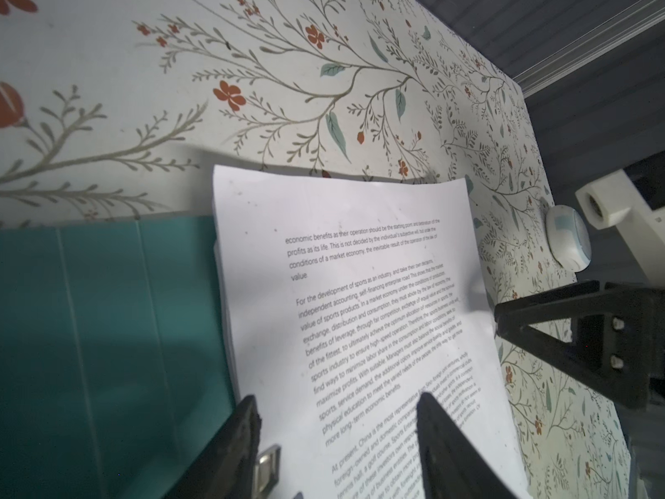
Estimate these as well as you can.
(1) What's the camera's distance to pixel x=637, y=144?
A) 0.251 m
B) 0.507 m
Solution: B)
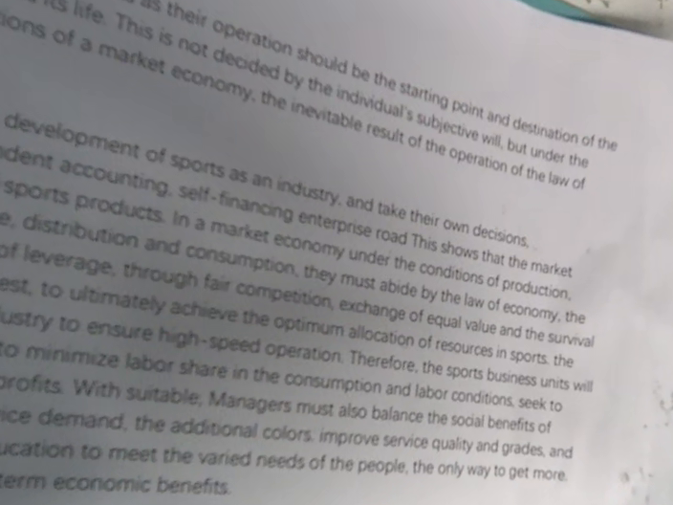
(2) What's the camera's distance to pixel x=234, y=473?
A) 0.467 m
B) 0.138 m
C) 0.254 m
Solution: B)
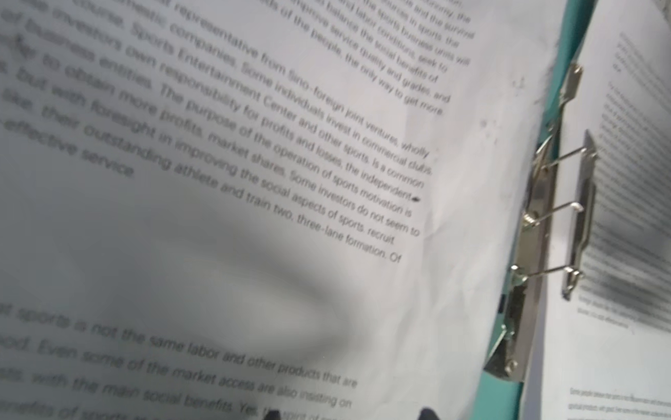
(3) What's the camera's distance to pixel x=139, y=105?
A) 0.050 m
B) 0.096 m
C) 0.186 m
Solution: B)
